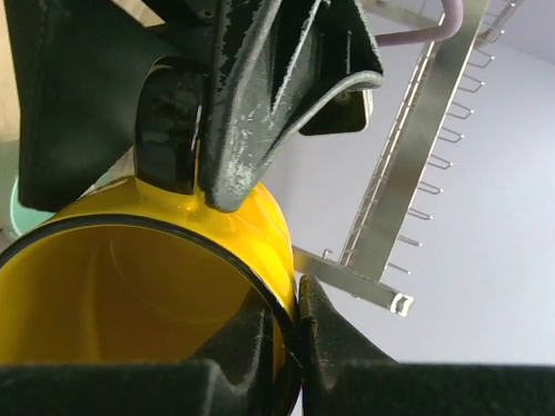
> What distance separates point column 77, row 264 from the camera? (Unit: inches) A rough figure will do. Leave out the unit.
5
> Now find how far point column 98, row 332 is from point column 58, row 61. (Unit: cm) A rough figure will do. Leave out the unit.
8
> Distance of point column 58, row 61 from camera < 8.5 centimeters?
no
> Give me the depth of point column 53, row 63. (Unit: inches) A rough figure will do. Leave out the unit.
5
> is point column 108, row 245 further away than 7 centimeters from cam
yes
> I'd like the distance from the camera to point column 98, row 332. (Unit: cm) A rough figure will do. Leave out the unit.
14
